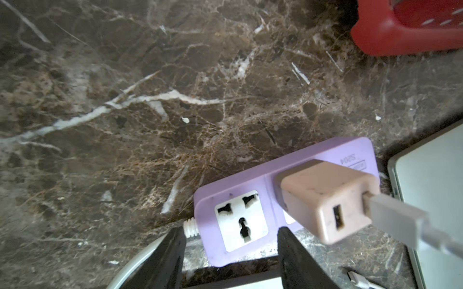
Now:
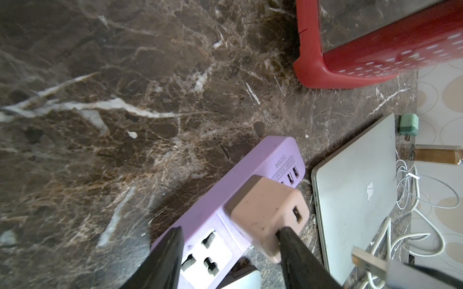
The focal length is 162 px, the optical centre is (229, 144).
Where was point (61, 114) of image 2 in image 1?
[136, 106]
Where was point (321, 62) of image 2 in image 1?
[391, 18]
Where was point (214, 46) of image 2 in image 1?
[255, 31]
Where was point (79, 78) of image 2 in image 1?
[148, 77]
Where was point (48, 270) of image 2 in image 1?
[130, 225]
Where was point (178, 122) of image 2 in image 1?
[223, 108]
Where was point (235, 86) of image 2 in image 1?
[279, 67]
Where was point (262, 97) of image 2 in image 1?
[313, 76]
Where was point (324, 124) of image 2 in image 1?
[406, 102]
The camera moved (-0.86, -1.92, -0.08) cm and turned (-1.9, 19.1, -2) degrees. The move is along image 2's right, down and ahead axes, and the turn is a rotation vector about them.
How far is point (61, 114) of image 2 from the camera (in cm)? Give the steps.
Same point in image 1: (136, 106)
Lens distortion: small
Without the rotation = (136, 106) rotated by (1.9, -19.1, 2) degrees = (43, 82)
Parallax in y = 82 − 114 = -32 px
Pixels from centre = 82 − 144 = -62 px
Depth = (focal length × move down − pixels from centre × move ahead) ÷ parallax = (162 × (-1.92) − (-62) × (-0.08)) ÷ (-32) = (-311.04 − 4.96) ÷ (-32) = -316 ÷ (-32) = 9.9 cm
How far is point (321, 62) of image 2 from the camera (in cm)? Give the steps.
Same point in image 1: (391, 18)
Lens distortion: small, but non-square pixels can throw off triangulation
Estimated depth ≈ 16.7 cm
